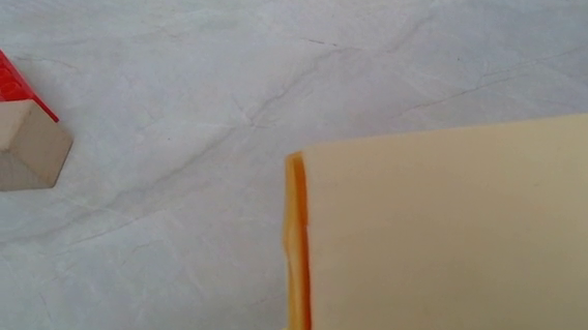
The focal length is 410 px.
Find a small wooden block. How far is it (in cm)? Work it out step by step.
Position in the image: (35, 146)
Opposite edges: (36, 102), (36, 187)
Size in the image = 187 - 102 = 85 px
Actual size: about 4.0 cm
Distance = focal length * actual size / size in the image = 410 * 4.0 / 85 = 19.3 cm
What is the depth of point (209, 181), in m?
0.186
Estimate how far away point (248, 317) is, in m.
0.150
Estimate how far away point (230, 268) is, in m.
0.161
